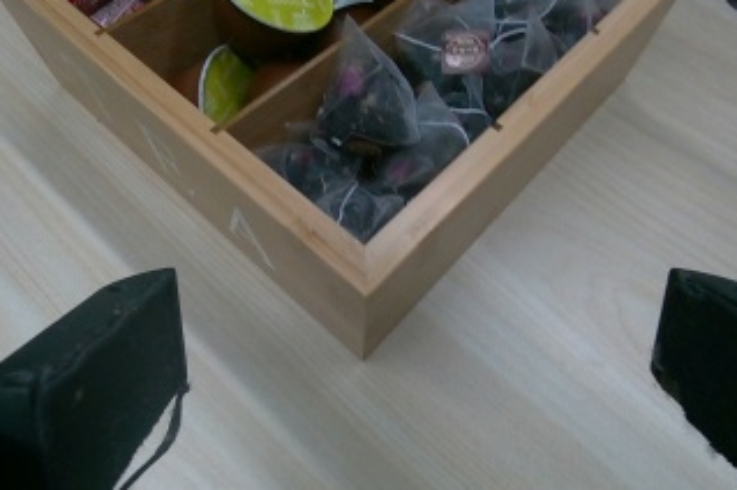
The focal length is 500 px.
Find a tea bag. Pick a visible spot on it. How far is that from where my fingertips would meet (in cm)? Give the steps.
Where the fingertips would meet: at (413, 280), depth ≈ 11.2 cm
Tea bag: at (366, 125), depth ≈ 19.3 cm
Ahead = object depth − fingertip depth = 19.3 − 11.2 = 8.1 cm
Right of the fingertips ≈ -1.2 cm
Down from the fingertips ≈ -5.5 cm
Distance = √(ahead² + right² + down²) = √(8.1² + (-1.2)² + (-5.5)²) = 9.9 cm
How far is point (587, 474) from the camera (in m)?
0.20
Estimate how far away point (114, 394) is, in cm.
6.7
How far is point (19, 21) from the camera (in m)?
0.23
